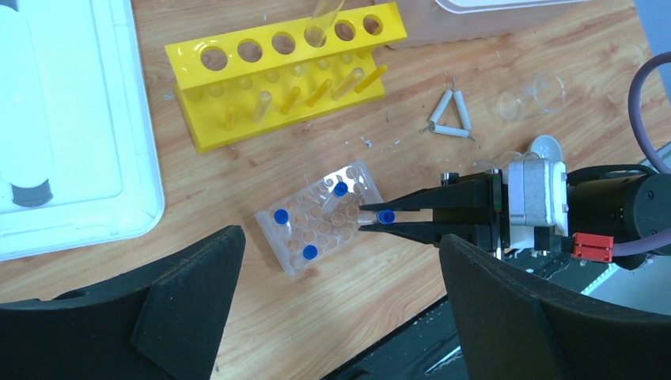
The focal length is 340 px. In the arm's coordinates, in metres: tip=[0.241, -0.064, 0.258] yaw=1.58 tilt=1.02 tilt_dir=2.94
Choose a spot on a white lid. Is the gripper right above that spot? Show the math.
White lid: at (77, 150)
Spot straight below the gripper: (275, 233)
Offset right in the image ≈ -0.190 m
Offset up in the image ≈ 0.077 m
Image right, in the arm's axes = (cos(yaw), sin(yaw)) = (cos(1.58), sin(1.58)) = (-0.009, 1.000)
Image up, in the arm's axes = (-sin(yaw), cos(yaw)) = (-1.000, -0.009)
Move = offset right · image right + offset up · image up = -0.190 · (-0.009, 1.000) + 0.077 · (-1.000, -0.009) = (-0.075, -0.191) m
Goal = tip + move = (0.241, -0.064) + (-0.075, -0.191) = (0.166, -0.255) m
Length of the move = √((-0.075)² + (-0.191)²) = 0.205 m
Lined up (within 0.02 m)? 0.205 ≥ 0.02, so no
